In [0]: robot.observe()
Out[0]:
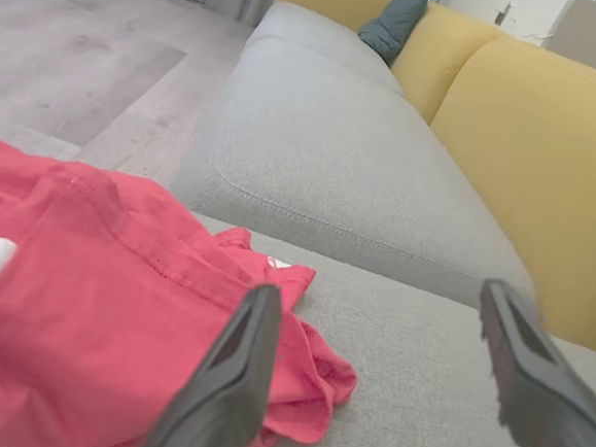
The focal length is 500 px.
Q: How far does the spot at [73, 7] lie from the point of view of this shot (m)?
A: ~2.23 m
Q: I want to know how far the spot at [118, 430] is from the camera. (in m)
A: ~0.22 m
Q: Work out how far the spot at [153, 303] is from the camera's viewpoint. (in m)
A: ~0.25 m
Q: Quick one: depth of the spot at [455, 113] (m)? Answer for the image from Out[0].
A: ~1.47 m
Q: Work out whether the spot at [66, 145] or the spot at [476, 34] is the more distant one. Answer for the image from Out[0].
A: the spot at [476, 34]
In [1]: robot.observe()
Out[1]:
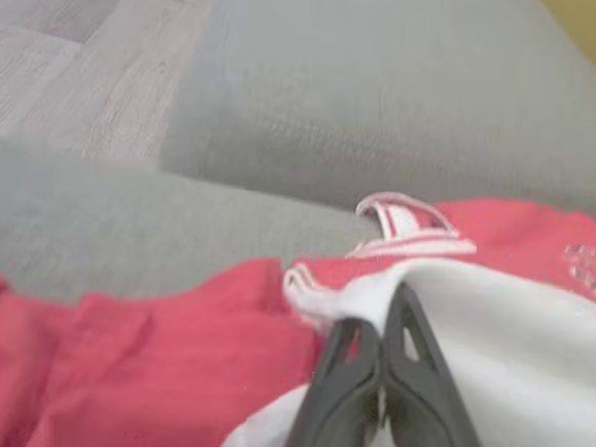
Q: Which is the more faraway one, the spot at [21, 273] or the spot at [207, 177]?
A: the spot at [207, 177]
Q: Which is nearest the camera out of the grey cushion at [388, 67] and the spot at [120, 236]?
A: the spot at [120, 236]
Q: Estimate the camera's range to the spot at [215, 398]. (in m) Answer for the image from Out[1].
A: ~0.16 m
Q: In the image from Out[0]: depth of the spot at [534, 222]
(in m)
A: ~0.89 m
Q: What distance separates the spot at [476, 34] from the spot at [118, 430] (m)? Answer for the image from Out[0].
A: ~1.75 m
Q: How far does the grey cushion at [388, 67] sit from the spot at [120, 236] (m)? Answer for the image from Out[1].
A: ~0.32 m
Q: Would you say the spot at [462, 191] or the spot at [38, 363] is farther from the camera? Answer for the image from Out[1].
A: the spot at [462, 191]
